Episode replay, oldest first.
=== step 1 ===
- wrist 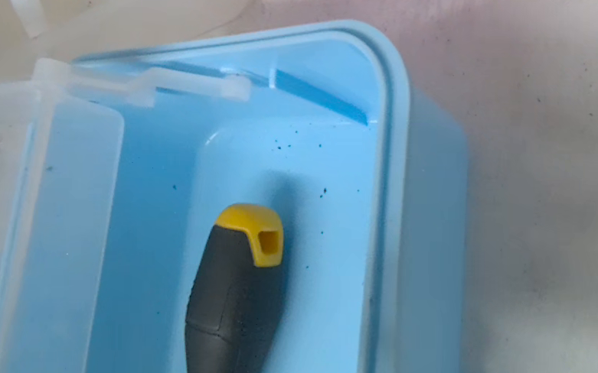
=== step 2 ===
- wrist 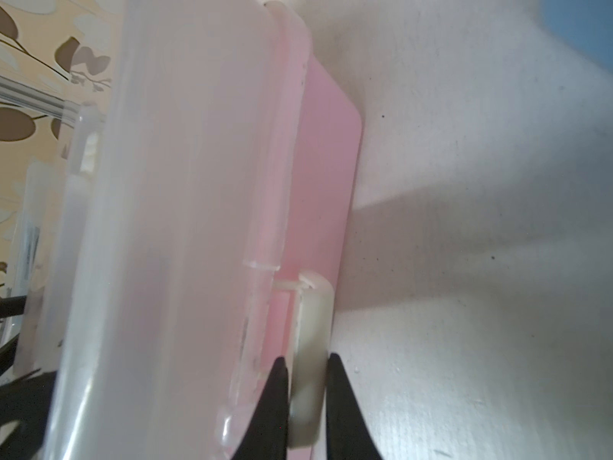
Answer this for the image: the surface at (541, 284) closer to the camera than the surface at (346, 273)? yep
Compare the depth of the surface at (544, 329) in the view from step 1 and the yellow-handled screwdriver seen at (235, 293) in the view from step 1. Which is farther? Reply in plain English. Of the surface at (544, 329) in the view from step 1 and the yellow-handled screwdriver seen at (235, 293) in the view from step 1, the one with the larger depth is the yellow-handled screwdriver seen at (235, 293) in the view from step 1.
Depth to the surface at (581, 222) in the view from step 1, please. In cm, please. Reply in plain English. The surface at (581, 222) in the view from step 1 has a depth from the camera of 16.0cm.
